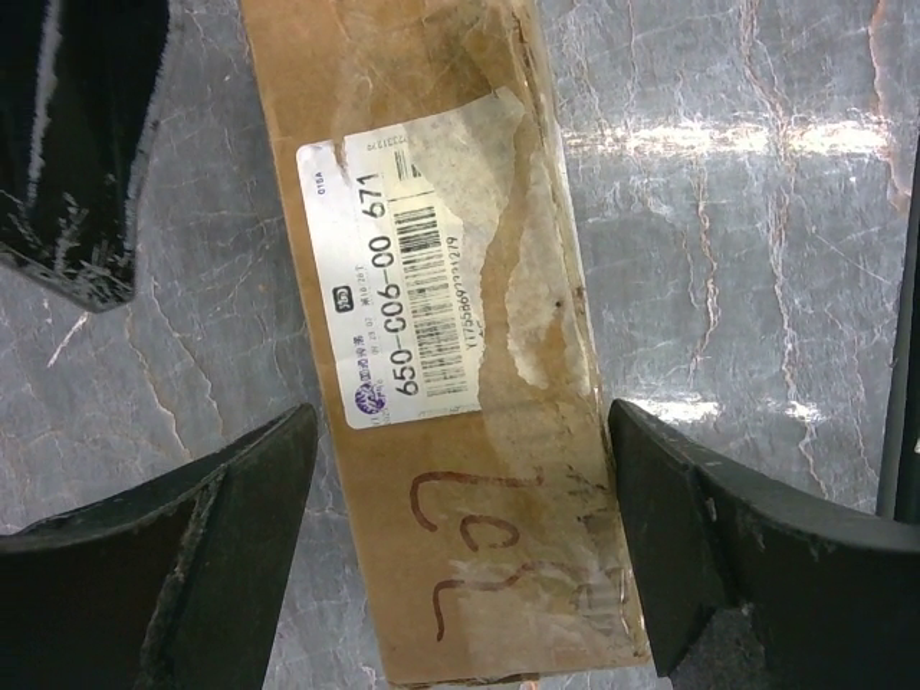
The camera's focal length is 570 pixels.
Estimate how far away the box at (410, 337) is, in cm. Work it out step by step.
Physical span ≈ 7.1 cm
Endpoints: (315, 357), (586, 302)
Apparent span = sqrt((586 - 315)^2 + (357 - 302)^2) = 277 px
Depth = focal length * physical span / apparent span = 570 * 7.1 / 277 = 14.6 cm
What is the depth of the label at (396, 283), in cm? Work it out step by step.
Physical span ≈ 7.4 cm
Endpoints: (368, 133), (422, 418)
Apparent span = sqrt((422 - 368)^2 + (418 - 133)^2) = 290 px
Depth = focal length * physical span / apparent span = 570 * 7.4 / 290 = 14.5 cm
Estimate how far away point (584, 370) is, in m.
0.140
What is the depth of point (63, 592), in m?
0.062
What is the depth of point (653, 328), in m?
0.207
